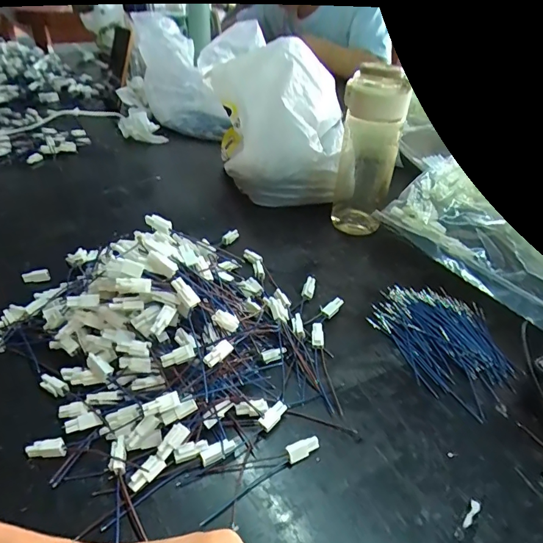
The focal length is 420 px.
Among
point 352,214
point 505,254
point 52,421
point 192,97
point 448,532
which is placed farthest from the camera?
point 192,97

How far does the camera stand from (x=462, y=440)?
325 millimetres

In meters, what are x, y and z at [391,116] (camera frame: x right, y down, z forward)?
(0.138, -0.178, 0.485)

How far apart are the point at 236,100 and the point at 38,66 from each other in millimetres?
884

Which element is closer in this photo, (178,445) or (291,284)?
(178,445)

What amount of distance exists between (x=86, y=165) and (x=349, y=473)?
2.317ft

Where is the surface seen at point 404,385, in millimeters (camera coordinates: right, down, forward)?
(114, 98, 364)

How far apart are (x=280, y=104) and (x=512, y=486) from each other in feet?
1.498

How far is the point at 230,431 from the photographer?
329mm

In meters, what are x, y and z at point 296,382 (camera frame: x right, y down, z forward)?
(0.022, 0.094, 0.361)

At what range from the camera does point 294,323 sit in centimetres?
40.2

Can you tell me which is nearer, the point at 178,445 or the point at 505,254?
the point at 178,445

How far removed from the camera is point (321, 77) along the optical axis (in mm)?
605

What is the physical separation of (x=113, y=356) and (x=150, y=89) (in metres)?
0.693

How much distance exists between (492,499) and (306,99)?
19.26 inches

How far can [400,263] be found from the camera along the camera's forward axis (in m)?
0.519

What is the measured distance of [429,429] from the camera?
33.1 centimetres

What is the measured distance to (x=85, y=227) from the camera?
0.571 m

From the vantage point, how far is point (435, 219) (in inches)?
19.67

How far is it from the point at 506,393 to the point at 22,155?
82.9 centimetres

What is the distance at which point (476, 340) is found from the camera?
0.405 meters

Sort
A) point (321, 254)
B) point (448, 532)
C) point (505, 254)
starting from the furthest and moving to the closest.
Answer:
point (321, 254) > point (505, 254) > point (448, 532)

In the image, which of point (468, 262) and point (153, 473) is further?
point (468, 262)
